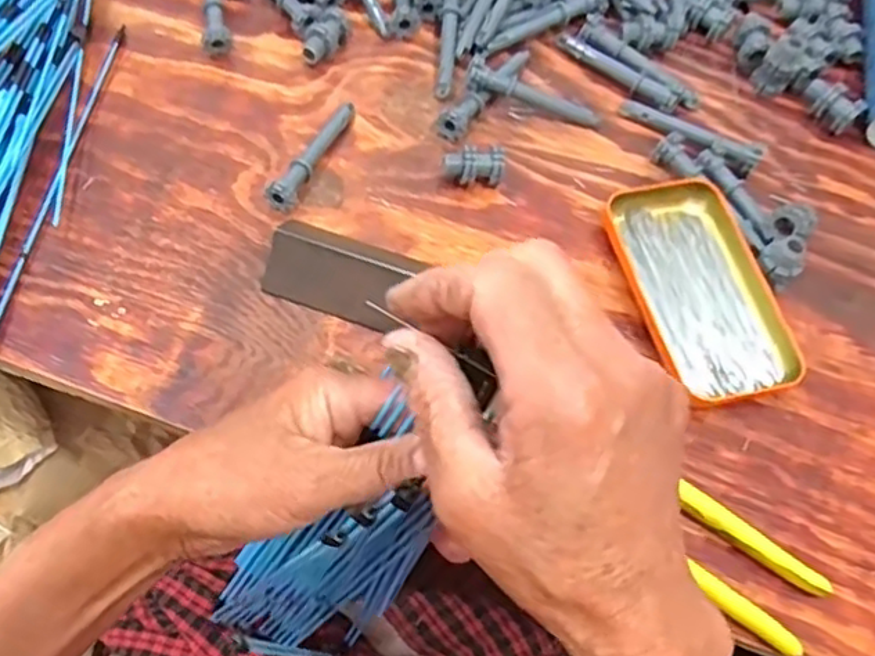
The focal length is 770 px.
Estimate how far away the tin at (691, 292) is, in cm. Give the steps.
Endpoints: (650, 186), (752, 397)
Actual size ~ 14.1 cm
Size in the image = sqrt((752 - 650)**2 + (397 - 186)**2) = 234 px
Depth = focal length * actual size / size in the image = 770 * 14.1 / 234 = 46.4 cm
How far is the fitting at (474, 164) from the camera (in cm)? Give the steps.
Endpoints: (442, 165), (506, 166)
Actual size ~ 4.1 cm
Size in the image = sqrt((506 - 442)**2 + (166 - 165)**2) = 64 px
Depth = focal length * actual size / size in the image = 770 * 4.1 / 64 = 49.3 cm
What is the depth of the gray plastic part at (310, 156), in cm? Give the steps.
Endpoints: (355, 109), (269, 203)
Actual size ~ 8.1 cm
Size in the image = sqrt((355 - 269)**2 + (203 - 109)**2) = 127 px
Depth = focal length * actual size / size in the image = 770 * 8.1 / 127 = 49.1 cm
